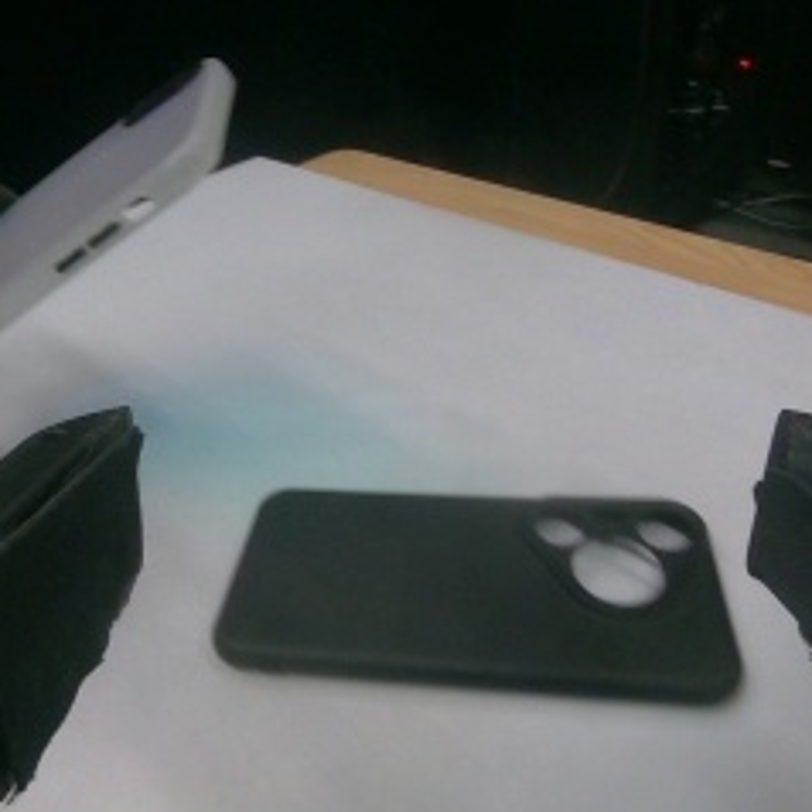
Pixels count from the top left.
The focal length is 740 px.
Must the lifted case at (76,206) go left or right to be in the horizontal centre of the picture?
right
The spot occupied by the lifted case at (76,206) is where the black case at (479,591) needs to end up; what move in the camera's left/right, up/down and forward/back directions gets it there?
left 11.9 centimeters, up 11.8 centimeters, back 3.5 centimeters
